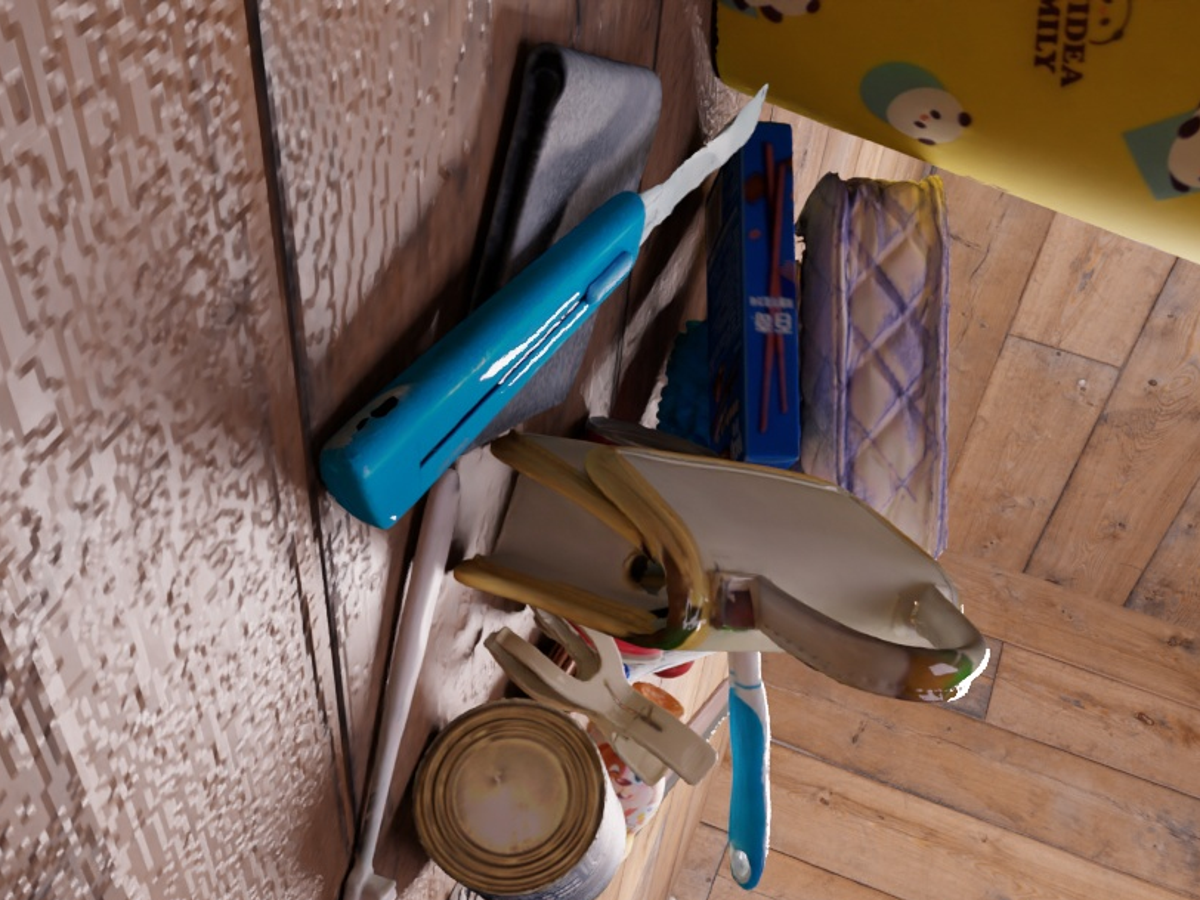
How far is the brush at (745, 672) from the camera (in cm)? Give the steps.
Edge pixels: (676, 338), (763, 874)
True size across the view ≈ 29.8 cm
Size in pixels = √((763 − 676)² + (874 − 338)²) = 543 px
Focal length ≈ 1360 px
Depth = focal length × true size / size in pixels = 1360 × 29.8 / 543 = 74.6 cm
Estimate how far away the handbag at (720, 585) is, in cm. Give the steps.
Edge pixels: (454, 568), (979, 675)
True size across the view ≈ 18.3 cm
Size in pixels = √((979 − 454)² + (675 − 568)²) = 536 px
Depth = focal length × true size / size in pixels = 1360 × 18.3 / 536 = 46.4 cm
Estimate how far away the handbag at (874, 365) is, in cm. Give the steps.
Edge pixels: (935, 176), (935, 558)
True size across the view ≈ 18.3 cm
Size in pixels = 558 − 176 = 382 px
Depth = focal length × true size / size in pixels = 1360 × 18.3 / 382 = 65.2 cm
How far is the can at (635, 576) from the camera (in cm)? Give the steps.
Edge pixels: (505, 545), (757, 545)
True size across the view ≈ 11.0 cm
Size in pixels = 757 − 505 = 252 px
Depth = focal length × true size / size in pixels = 1360 × 11.0 / 252 = 59.4 cm
